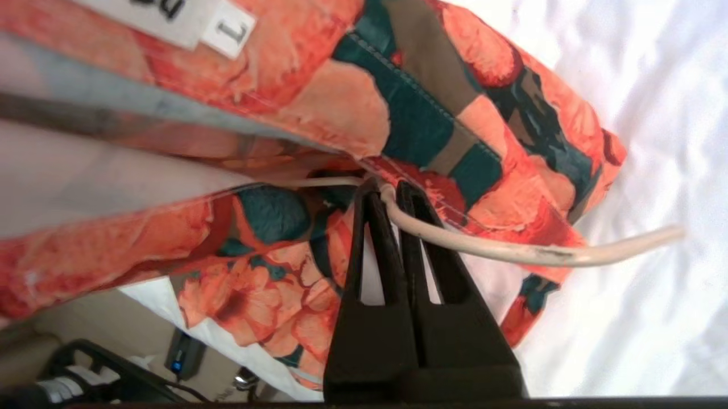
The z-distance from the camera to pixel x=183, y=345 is 45.4 inches.
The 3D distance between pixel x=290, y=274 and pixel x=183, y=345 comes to 38.4 inches.
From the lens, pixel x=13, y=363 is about 49.6 inches away.
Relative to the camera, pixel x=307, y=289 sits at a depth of 15.3 inches.
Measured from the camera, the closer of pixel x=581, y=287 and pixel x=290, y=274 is pixel x=581, y=287.
